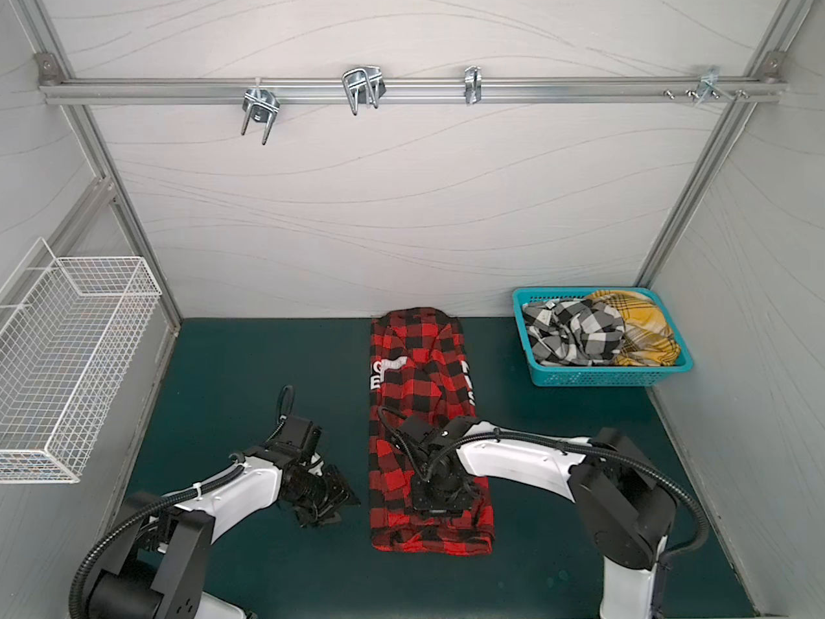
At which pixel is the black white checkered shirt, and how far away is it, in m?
(569, 330), 1.115 m
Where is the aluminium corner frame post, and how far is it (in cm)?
(80, 117), 85.7 cm
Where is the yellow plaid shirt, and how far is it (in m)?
(649, 338), 1.052 m
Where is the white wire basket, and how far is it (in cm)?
(39, 391), 70.0 cm
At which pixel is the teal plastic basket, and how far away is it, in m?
(522, 295), 1.171 m
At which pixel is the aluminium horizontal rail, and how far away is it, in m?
(46, 93), 0.800 m
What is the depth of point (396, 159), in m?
0.941
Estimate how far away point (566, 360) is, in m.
1.082
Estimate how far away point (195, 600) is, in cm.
47.1
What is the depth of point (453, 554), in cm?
85.3
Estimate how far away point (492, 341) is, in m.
1.262
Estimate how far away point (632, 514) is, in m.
0.497
